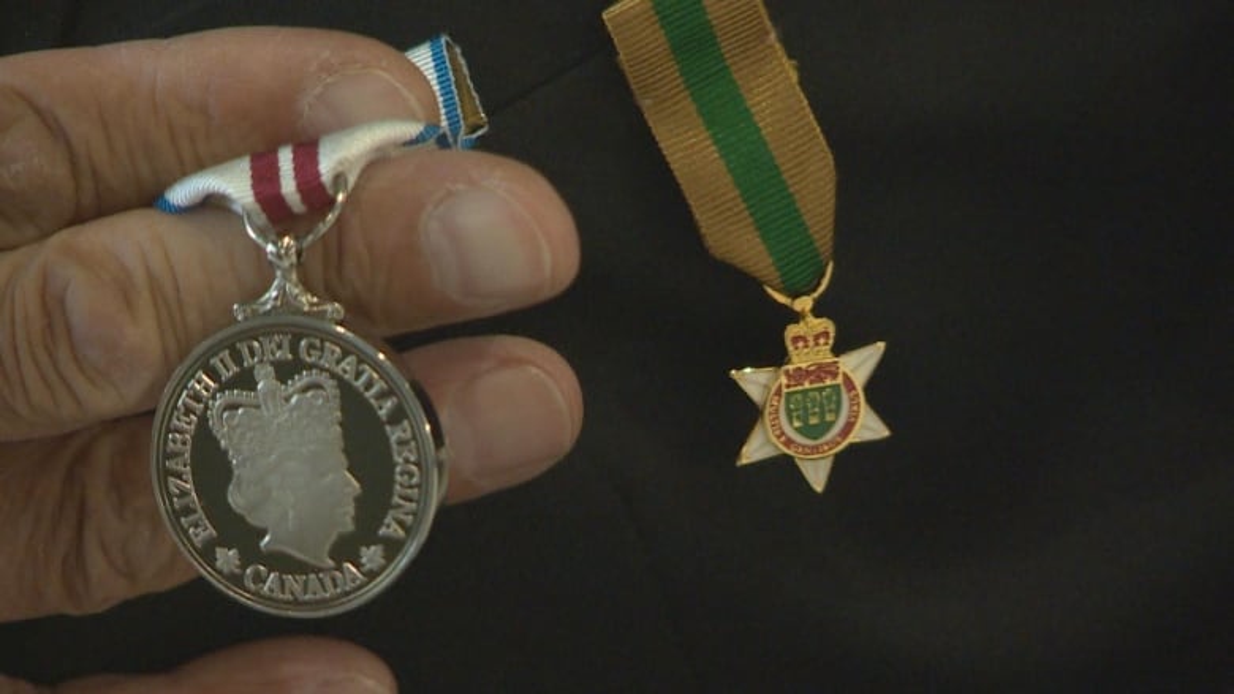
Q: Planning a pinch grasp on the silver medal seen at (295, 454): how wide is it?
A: Looks like 3.4 cm.
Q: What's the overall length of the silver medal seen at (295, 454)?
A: It comes to about 4.9 cm.
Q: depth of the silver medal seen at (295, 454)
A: Roughly 23.4 cm.
